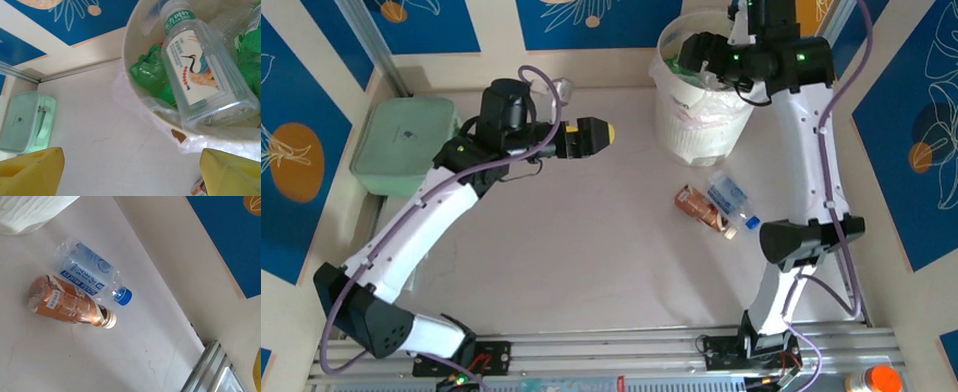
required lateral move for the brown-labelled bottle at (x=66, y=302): left
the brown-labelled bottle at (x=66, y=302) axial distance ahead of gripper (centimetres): 29
